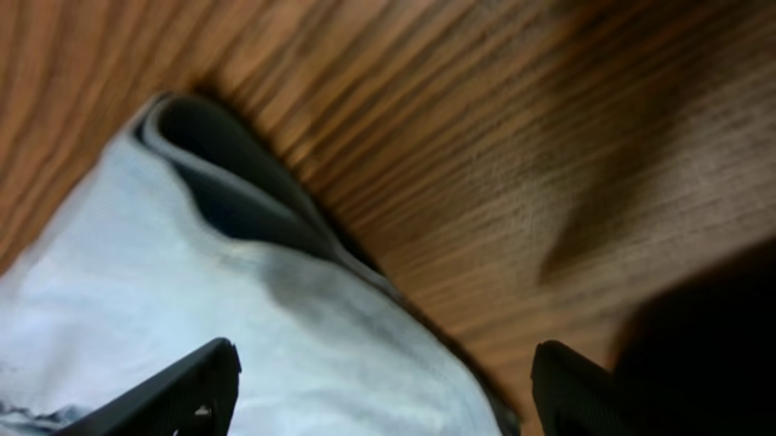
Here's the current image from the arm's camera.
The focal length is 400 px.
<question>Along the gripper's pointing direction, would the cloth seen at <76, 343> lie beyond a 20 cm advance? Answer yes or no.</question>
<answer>no</answer>
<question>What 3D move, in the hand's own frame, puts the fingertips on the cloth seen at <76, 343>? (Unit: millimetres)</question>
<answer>left: 178 mm, down: 89 mm, forward: 101 mm</answer>
